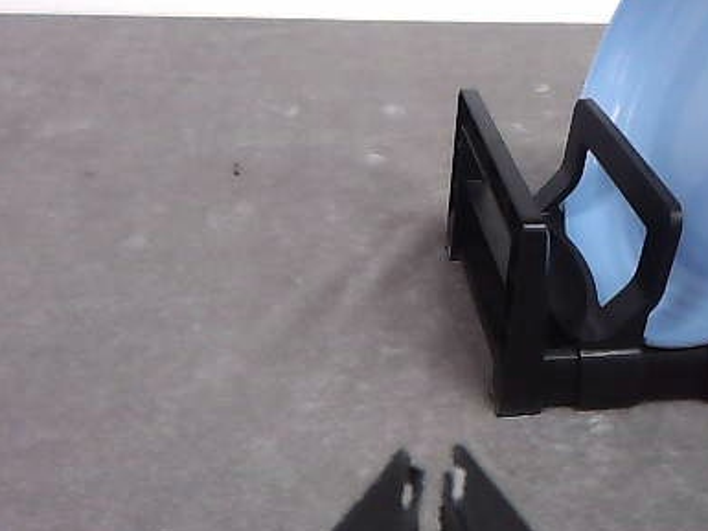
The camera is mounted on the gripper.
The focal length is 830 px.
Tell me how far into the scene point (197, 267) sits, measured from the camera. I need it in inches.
15.1 inches

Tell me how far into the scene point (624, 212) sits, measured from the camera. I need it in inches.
13.9 inches

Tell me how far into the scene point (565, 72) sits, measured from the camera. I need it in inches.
24.0 inches

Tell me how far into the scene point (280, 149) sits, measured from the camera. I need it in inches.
19.3 inches

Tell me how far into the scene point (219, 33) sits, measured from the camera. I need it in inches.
26.4 inches

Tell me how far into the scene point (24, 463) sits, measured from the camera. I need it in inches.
11.1 inches

